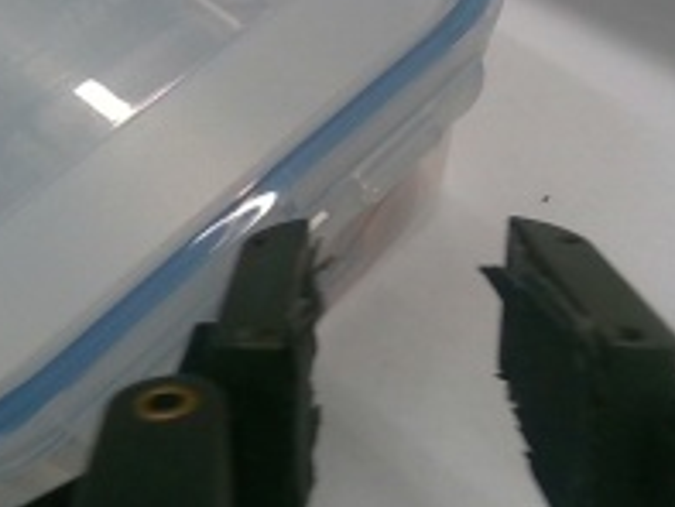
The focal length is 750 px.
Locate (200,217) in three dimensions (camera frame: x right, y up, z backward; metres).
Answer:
(-0.018, 0.005, -0.098)

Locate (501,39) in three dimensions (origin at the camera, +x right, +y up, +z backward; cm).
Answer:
(4.6, 6.0, -20.7)

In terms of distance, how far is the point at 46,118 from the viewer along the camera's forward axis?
116 mm

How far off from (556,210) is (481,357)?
43 millimetres

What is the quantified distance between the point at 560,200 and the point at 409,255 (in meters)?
0.04

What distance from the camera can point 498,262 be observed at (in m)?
0.17

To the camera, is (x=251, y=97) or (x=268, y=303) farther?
(x=251, y=97)

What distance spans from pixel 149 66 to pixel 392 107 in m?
0.04

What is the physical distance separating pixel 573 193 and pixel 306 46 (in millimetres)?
88

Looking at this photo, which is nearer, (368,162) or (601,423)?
(601,423)

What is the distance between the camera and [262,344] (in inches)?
2.88

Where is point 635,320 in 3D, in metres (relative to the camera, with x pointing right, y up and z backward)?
(0.031, -0.007, -0.077)

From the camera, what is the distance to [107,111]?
11.7 cm

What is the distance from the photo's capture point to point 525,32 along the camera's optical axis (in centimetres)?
20.8

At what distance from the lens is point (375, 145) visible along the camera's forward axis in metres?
0.12

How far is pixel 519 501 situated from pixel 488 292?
0.05 meters

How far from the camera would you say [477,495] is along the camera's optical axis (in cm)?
14.9

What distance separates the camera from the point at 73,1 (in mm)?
127

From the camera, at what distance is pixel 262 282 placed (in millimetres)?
83

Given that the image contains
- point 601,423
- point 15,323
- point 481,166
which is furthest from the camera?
point 481,166

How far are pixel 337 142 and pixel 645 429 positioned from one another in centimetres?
6.1

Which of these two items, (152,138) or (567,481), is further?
(152,138)

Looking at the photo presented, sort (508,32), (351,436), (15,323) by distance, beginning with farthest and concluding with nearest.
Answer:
(508,32) > (351,436) > (15,323)
